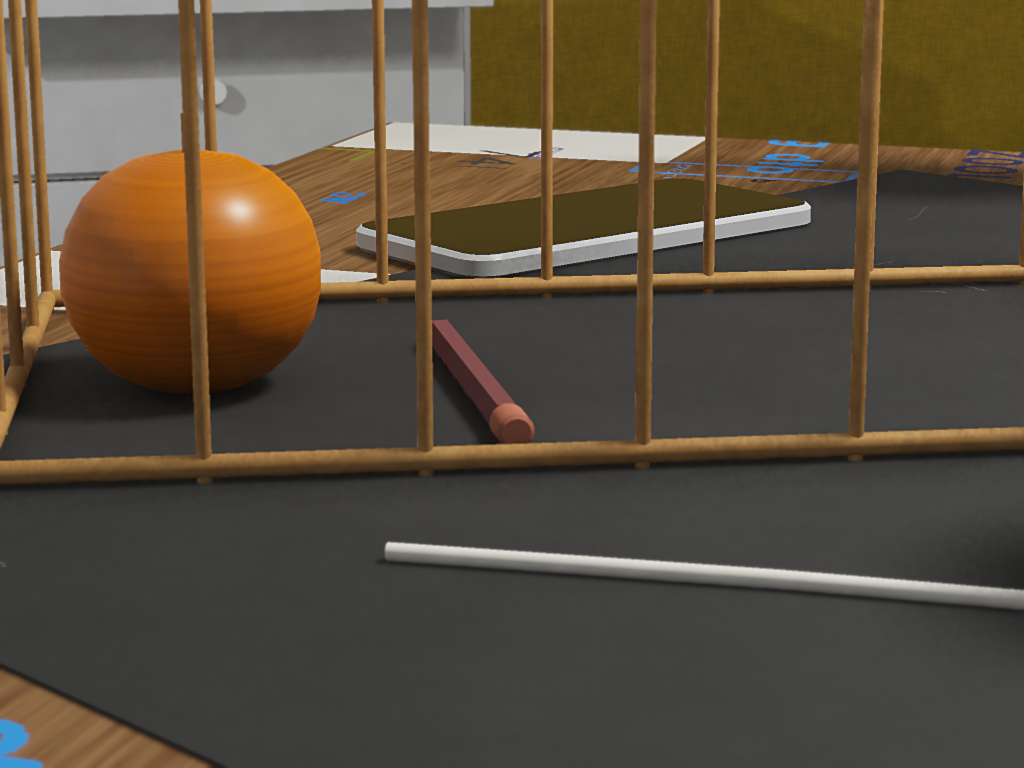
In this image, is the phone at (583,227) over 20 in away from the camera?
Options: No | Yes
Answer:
Yes
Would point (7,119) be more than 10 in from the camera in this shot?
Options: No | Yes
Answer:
Yes
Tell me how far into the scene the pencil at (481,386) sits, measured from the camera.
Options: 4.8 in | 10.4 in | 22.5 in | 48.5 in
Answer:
22.5 in
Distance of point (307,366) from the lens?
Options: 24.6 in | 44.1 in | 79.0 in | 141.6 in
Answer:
24.6 in
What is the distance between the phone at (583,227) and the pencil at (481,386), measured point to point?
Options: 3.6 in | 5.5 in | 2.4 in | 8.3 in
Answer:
8.3 in
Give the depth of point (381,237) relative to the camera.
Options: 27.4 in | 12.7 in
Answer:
27.4 in
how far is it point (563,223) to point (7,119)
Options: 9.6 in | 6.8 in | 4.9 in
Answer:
9.6 in
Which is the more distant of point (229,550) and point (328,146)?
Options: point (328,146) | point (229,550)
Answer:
point (328,146)
